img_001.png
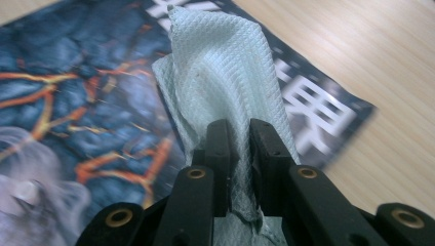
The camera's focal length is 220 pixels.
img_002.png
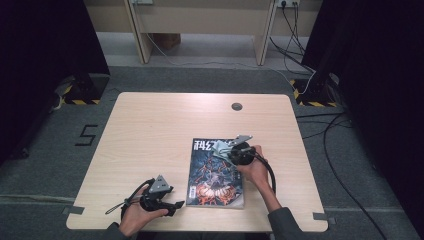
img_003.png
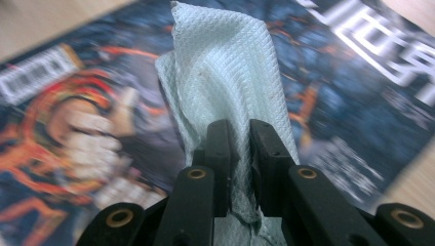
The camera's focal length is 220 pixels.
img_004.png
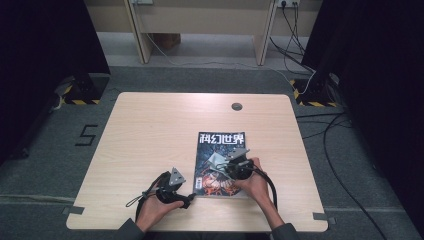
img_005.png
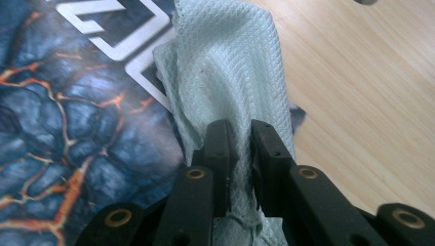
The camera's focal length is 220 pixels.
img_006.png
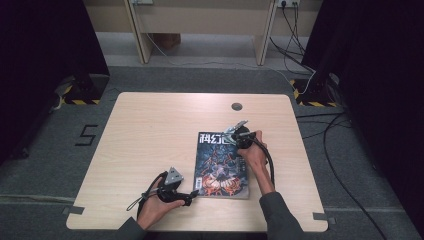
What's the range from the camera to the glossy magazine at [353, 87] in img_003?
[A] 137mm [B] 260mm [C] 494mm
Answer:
[A] 137mm
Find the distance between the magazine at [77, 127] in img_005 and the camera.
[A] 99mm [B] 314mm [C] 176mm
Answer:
[A] 99mm
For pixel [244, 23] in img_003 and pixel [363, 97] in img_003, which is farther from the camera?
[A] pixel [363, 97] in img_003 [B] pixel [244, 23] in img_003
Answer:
[A] pixel [363, 97] in img_003
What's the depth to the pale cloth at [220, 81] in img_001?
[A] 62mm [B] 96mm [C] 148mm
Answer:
[B] 96mm
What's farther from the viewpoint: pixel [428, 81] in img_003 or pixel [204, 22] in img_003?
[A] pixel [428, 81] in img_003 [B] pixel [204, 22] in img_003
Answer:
[A] pixel [428, 81] in img_003
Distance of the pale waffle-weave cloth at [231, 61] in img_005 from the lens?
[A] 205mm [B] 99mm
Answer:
[B] 99mm
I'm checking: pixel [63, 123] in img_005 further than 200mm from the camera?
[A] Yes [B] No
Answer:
[B] No
